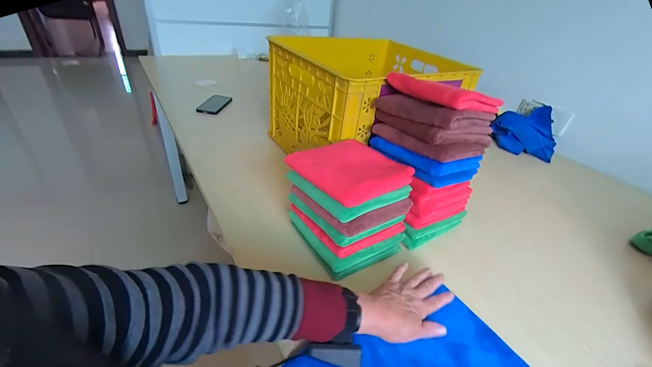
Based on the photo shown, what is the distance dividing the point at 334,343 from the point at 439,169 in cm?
33.3

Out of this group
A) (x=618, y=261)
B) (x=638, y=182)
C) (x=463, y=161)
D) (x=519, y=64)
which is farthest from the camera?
(x=519, y=64)

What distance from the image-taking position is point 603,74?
3.499 feet

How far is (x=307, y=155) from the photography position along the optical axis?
1.687 feet

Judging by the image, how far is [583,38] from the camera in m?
1.109

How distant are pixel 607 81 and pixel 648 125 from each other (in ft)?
0.661

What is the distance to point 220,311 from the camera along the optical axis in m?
0.303

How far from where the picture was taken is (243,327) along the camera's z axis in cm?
31.2

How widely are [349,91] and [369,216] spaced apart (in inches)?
10.07

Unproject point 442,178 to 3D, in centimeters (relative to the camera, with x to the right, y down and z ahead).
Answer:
(21.5, -0.8, 53.1)

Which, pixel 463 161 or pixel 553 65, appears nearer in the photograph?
pixel 463 161

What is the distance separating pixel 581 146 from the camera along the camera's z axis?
1.125 m

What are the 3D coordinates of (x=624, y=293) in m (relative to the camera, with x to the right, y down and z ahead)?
(0.606, 0.222, 0.584)

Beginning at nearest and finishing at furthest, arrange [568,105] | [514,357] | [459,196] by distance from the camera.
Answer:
[514,357]
[459,196]
[568,105]

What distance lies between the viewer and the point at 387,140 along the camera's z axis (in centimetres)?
59.5

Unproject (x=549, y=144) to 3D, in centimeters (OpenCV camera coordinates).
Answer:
(88.9, -15.7, 114.5)

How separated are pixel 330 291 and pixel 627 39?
4.692 feet

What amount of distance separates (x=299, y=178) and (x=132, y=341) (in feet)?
1.092

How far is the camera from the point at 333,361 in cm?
36.5

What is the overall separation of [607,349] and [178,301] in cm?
64.4

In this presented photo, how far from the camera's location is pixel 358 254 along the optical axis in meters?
0.510
